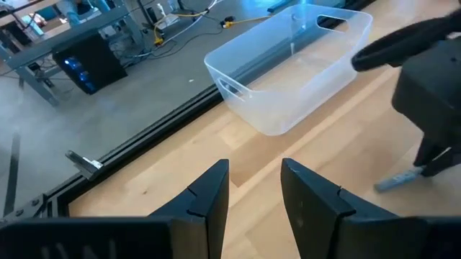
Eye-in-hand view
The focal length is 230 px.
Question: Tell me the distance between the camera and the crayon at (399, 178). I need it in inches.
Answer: 9.1

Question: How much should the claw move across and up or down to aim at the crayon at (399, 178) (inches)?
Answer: 6.1 right; 2.7 down

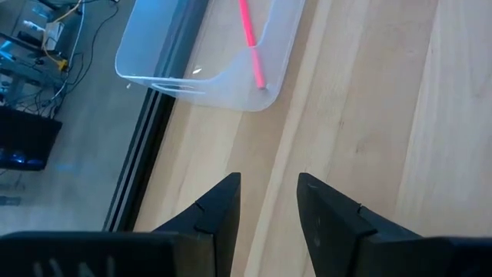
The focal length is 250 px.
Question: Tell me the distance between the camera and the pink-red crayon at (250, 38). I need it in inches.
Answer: 10.2

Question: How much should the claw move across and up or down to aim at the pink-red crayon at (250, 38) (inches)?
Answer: 0.3 left; 2.6 up

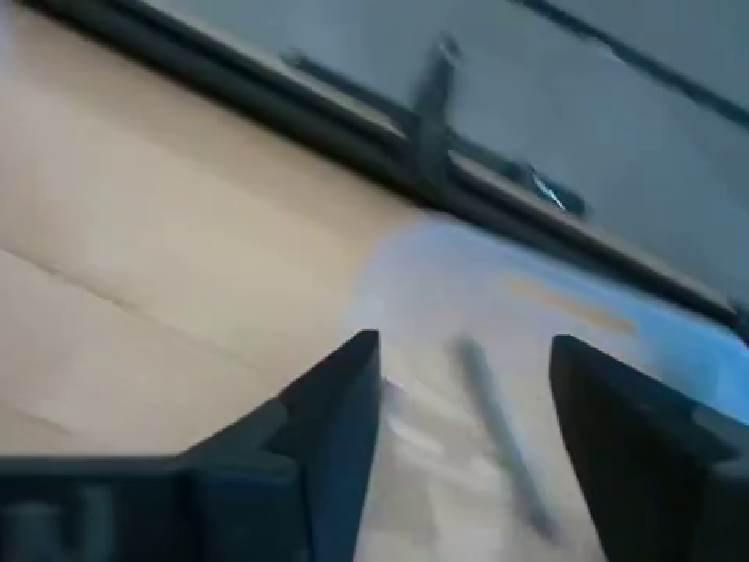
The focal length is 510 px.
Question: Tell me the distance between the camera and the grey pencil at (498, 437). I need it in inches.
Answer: 9.0

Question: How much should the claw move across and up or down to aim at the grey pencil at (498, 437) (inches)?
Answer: 1.1 right; 3.6 down

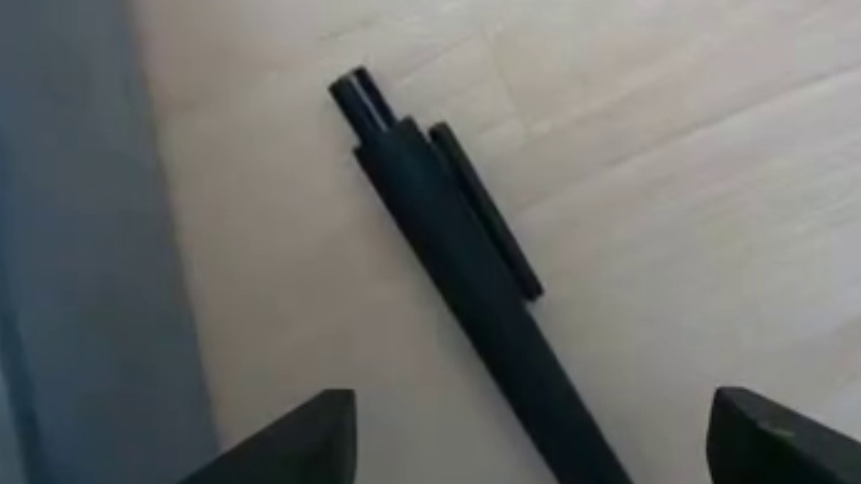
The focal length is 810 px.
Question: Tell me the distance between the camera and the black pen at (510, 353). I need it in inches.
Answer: 5.3

